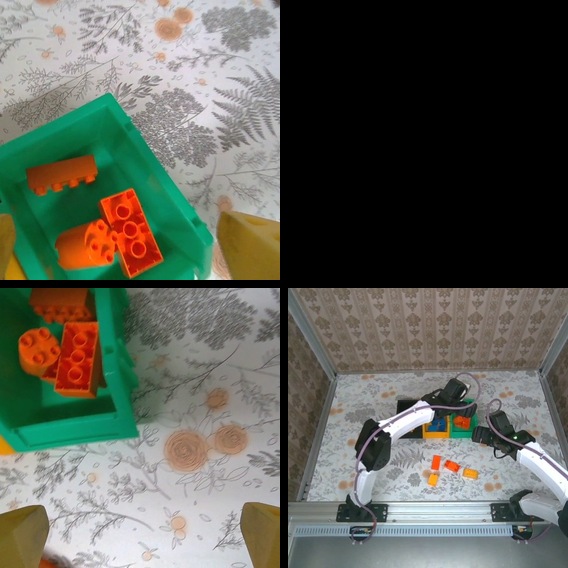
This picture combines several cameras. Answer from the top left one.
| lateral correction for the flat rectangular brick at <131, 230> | right |
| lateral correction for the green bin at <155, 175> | right |
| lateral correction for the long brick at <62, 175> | left |
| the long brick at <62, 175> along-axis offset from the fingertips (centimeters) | 10.3 |
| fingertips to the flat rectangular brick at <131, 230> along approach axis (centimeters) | 7.1 |
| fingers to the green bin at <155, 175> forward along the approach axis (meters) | 0.078 |
